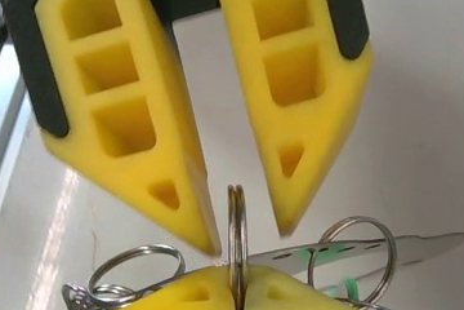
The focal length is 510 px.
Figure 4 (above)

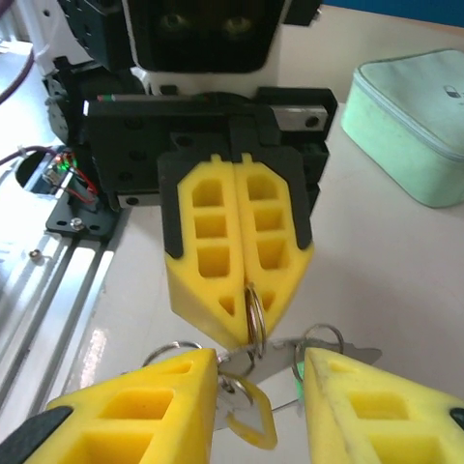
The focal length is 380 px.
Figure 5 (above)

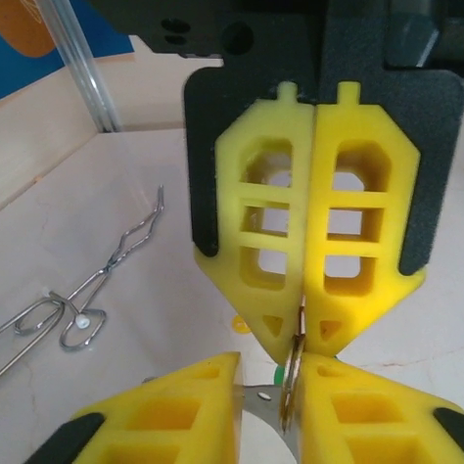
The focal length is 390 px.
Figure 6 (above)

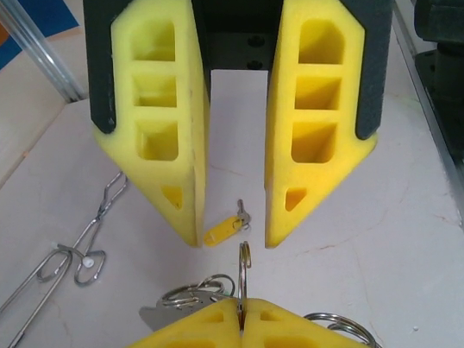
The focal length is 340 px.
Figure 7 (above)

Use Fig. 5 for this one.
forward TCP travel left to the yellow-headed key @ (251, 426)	0.5 inches
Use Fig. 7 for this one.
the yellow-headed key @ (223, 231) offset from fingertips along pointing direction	9.7 inches
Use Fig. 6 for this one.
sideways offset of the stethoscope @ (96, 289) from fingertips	Left by 7.0 inches
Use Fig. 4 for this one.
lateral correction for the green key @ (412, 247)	Right
